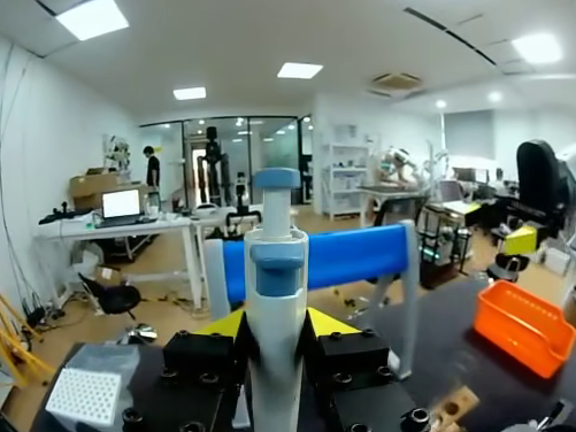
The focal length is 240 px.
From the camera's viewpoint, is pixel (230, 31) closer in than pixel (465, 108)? yes
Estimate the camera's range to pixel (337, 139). 15.2 feet
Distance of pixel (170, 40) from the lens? 6.5 feet
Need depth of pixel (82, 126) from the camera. 7.7 feet
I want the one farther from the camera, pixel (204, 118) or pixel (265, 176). pixel (204, 118)
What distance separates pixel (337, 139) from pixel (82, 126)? 14.7 feet
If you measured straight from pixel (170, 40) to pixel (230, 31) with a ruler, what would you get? 2.3 feet
